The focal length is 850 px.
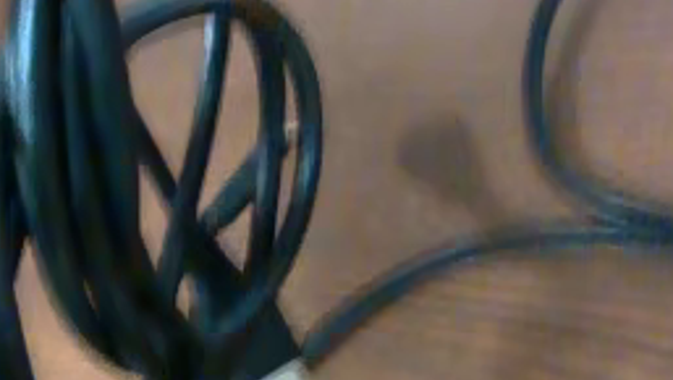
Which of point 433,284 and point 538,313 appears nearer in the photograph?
point 538,313

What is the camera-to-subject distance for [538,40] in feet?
0.918

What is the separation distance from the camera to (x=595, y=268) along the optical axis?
23.0cm

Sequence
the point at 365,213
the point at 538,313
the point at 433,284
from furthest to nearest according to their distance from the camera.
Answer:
the point at 365,213
the point at 433,284
the point at 538,313

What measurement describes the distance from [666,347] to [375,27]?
0.163m

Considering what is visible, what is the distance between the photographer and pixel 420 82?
0.299 meters

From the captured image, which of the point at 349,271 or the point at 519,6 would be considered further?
the point at 519,6

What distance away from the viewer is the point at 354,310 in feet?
0.859

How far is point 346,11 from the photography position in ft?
1.115

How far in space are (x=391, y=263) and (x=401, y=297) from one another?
1.3 centimetres

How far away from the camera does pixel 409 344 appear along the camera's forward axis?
246 millimetres

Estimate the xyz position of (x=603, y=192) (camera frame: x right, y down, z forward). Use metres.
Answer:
(0.069, 0.002, 0.239)

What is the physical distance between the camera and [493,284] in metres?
0.243

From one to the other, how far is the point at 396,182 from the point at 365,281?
1.39 inches

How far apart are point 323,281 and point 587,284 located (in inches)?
3.25

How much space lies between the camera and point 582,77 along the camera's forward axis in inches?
10.41

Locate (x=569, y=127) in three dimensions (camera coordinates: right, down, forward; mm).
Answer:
(64, -17, 257)

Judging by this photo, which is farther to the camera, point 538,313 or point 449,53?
point 449,53

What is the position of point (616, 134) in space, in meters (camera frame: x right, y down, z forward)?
(0.074, -0.014, 0.248)

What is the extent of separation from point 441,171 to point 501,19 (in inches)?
2.22

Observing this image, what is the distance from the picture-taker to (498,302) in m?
0.239

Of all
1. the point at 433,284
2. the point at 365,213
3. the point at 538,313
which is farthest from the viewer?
the point at 365,213

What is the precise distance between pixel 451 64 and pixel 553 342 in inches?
4.23
